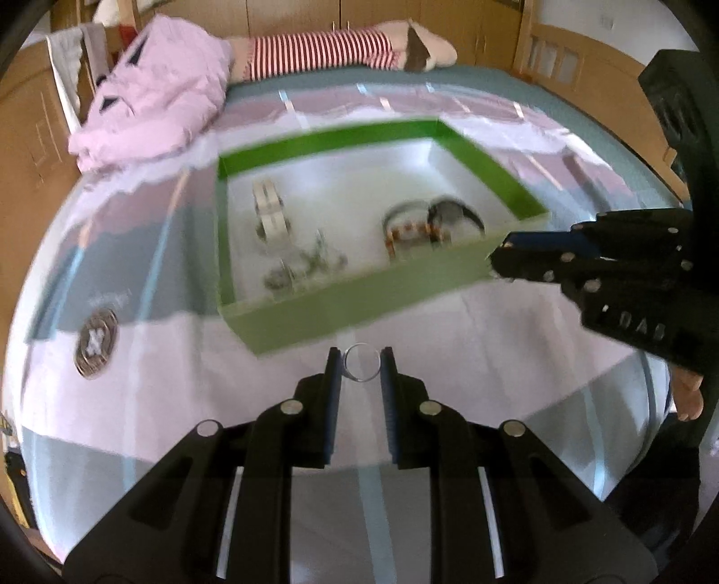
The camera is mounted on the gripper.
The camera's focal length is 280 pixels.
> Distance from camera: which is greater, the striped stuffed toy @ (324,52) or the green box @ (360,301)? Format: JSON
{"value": "striped stuffed toy"}
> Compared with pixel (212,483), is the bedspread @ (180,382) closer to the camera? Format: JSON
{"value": false}
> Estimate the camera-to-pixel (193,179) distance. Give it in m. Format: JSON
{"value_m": 0.324}
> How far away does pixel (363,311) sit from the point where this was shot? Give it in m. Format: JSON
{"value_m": 0.192}
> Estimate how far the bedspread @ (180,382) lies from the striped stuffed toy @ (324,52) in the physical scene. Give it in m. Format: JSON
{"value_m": 0.979}
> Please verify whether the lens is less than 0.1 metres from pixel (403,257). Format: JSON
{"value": false}
